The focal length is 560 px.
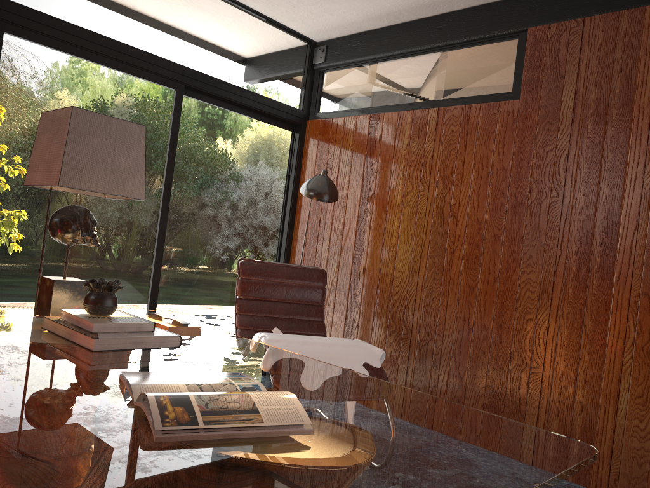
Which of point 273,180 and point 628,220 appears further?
point 273,180

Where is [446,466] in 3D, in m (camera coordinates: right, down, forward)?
(0.22, 0.39, 1.00)

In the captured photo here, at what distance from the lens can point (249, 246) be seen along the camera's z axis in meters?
4.08

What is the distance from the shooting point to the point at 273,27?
13.2 ft

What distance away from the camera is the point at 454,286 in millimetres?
3334

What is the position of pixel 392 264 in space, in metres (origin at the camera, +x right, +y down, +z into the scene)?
(0.44, 0.13, 3.65)

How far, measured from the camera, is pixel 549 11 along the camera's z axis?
3090 millimetres

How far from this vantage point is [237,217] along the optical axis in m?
3.99

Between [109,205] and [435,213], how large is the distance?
194 cm

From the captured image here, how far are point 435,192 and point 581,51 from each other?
1093 millimetres

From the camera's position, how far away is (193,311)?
378 cm

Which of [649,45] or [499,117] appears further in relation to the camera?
[499,117]

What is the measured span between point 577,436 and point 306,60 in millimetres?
3115

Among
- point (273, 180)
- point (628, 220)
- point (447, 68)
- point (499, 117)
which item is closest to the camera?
point (628, 220)

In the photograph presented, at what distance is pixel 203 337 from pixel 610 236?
2.03m

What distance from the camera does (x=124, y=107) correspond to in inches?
129

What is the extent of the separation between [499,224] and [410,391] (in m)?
1.87

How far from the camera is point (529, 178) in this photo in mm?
3083

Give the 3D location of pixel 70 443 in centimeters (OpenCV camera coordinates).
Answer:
(-40, 32, 89)

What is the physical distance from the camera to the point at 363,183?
388 cm

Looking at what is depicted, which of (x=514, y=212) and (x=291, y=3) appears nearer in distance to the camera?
(x=514, y=212)

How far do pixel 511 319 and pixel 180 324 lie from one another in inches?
74.6

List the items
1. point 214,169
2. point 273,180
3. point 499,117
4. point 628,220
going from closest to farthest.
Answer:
point 628,220, point 499,117, point 214,169, point 273,180
